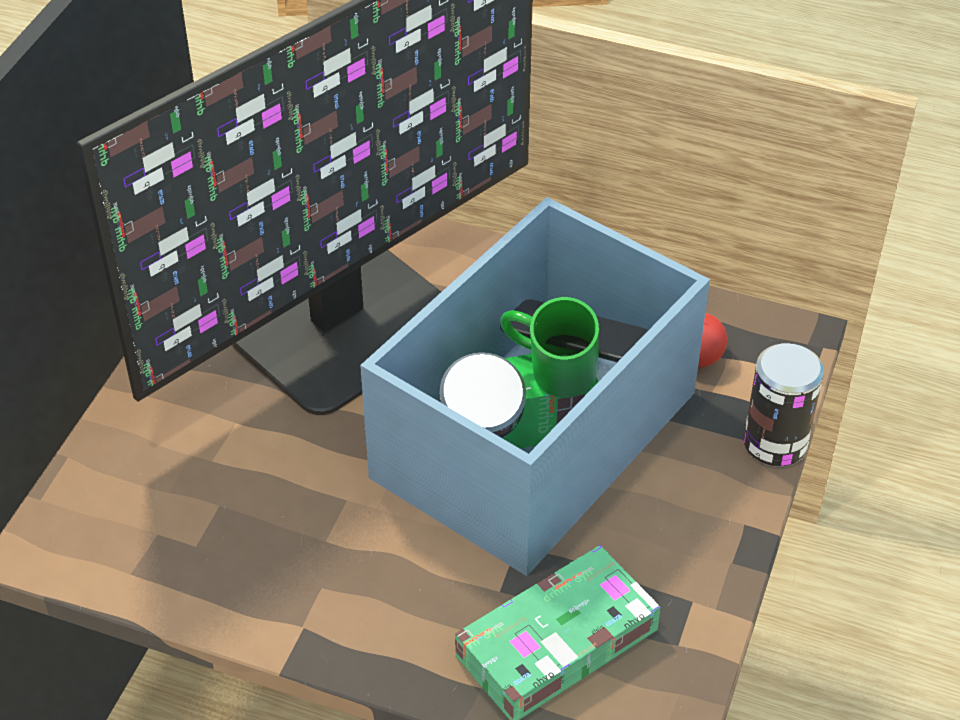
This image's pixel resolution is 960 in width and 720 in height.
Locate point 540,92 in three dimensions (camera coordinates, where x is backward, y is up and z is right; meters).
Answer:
(-2.098, 0.326, 0.074)

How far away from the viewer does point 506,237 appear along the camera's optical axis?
5.731 feet

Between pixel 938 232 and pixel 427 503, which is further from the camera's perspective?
pixel 938 232

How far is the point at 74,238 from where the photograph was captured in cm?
184.0

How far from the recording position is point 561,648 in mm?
1567

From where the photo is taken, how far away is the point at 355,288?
1.870 meters

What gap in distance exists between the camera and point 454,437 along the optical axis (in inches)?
62.92

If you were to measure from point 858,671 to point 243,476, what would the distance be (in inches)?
38.77

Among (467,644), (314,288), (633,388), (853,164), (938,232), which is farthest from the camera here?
(938,232)

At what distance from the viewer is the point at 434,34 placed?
170.6 centimetres

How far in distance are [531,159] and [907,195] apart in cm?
103.5

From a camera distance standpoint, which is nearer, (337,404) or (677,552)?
(677,552)

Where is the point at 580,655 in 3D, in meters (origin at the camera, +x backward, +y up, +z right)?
(-1.562, -0.268, 0.091)

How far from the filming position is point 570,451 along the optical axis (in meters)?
1.610

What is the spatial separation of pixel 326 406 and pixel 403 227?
8.36 inches

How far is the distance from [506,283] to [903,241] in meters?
1.305

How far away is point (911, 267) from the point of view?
284.6 cm

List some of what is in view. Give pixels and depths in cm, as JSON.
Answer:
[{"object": "box", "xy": [556, 633], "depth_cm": 157.8}, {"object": "mug", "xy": [555, 323], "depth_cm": 170.4}]
